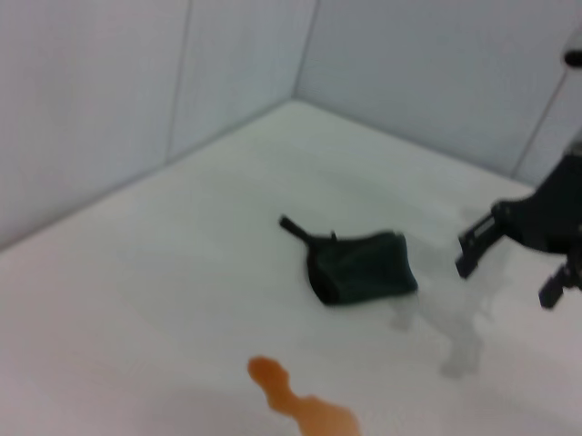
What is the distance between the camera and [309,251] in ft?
1.89

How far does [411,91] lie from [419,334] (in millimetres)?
505

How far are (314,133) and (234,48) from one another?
0.705ft

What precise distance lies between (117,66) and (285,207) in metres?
0.24

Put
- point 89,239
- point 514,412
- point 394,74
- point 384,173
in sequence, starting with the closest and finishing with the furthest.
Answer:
1. point 514,412
2. point 89,239
3. point 384,173
4. point 394,74

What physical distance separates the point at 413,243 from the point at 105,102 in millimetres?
373

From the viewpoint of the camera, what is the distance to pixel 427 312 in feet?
1.81

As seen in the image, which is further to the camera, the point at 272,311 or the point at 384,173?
the point at 384,173

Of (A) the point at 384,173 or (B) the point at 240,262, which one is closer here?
(B) the point at 240,262

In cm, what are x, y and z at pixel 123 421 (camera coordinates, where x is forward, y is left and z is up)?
(37.2, 10.8, -13.4)

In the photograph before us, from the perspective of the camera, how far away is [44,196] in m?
0.50

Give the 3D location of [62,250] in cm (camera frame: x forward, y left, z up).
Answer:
(49.8, 19.9, -2.6)

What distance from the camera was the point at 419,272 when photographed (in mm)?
608

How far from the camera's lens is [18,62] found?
0.41 m

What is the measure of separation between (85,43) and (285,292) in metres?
0.28

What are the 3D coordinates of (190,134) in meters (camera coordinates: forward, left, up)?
(0.694, 0.119, 0.108)

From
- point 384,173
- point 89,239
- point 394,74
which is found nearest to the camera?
point 89,239

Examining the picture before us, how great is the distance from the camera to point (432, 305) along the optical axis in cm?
56.1

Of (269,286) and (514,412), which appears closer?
(514,412)

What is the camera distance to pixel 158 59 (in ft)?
1.86

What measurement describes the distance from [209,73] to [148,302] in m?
0.32

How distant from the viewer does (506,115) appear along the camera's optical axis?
0.86m

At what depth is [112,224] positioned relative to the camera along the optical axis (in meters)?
0.55
